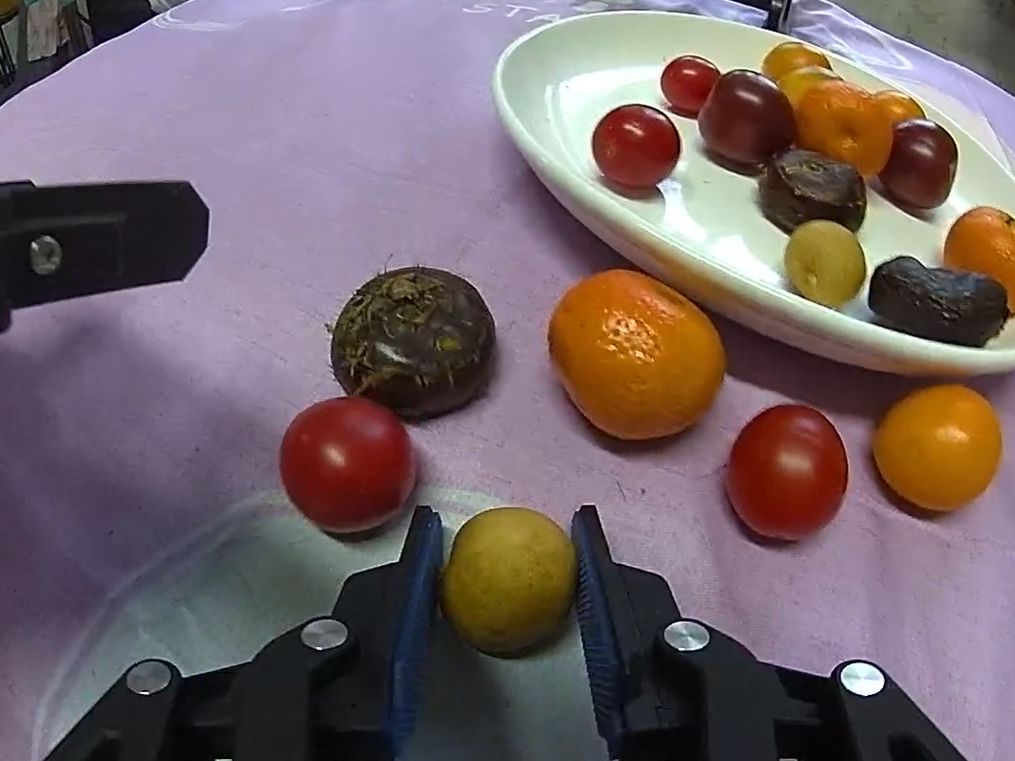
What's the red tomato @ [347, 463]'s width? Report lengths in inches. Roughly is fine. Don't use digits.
one inch

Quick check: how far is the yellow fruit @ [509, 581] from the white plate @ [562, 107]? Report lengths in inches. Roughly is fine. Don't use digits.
eight inches

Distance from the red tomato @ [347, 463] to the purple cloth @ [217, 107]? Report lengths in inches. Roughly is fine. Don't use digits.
ten inches

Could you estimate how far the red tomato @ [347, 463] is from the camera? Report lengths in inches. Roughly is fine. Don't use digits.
four inches

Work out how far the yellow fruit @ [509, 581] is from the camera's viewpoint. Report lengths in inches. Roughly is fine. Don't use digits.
four inches

